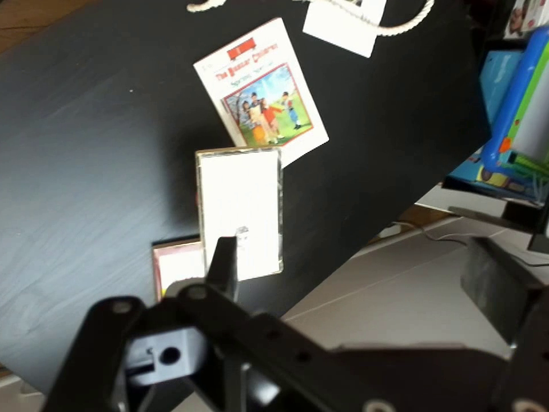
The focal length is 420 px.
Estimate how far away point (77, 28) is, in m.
0.475
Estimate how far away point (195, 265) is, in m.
0.615
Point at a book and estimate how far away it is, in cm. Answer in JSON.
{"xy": [251, 75], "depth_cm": 57.4}
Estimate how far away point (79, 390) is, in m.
0.081
